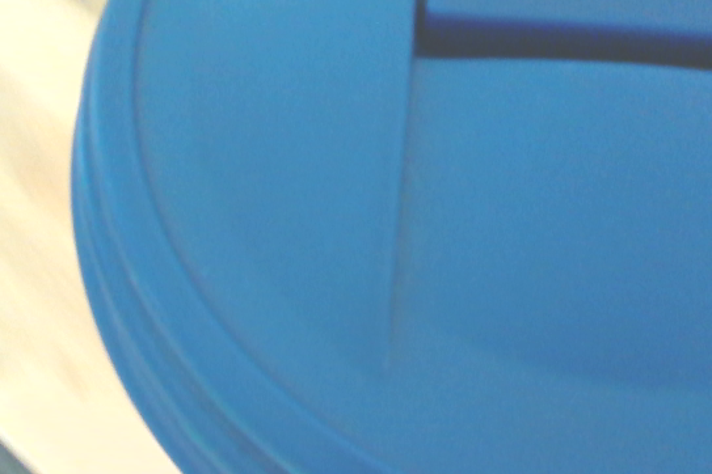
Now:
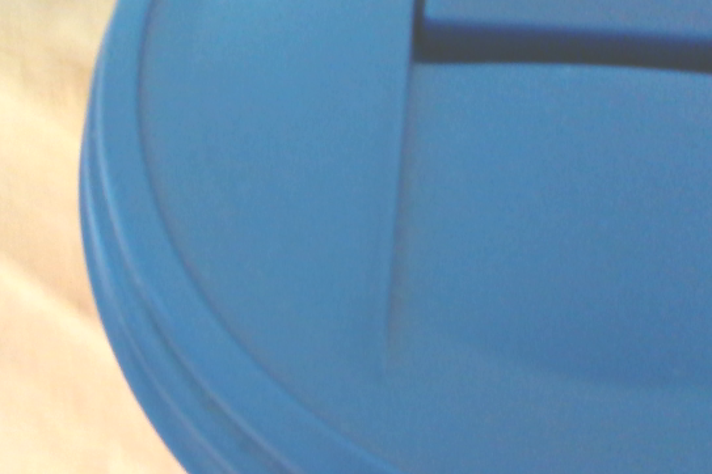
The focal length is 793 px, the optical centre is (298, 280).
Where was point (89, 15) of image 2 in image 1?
out of view
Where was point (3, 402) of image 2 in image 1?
out of view
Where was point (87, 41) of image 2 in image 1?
out of view
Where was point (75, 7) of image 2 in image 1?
out of view
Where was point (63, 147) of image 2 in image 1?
out of view
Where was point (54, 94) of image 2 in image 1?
out of view
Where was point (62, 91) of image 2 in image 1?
out of view
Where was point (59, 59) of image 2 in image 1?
out of view
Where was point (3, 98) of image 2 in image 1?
out of view
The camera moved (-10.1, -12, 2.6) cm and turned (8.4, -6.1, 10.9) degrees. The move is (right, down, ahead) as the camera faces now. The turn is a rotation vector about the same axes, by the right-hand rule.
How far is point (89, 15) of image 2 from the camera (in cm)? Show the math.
Same point in image 1: out of view, so can't triangulate
Estimated depth ≈ 61.7 cm
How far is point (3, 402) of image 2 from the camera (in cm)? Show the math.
Same point in image 1: out of view, so can't triangulate
Estimated depth ≈ 49.2 cm
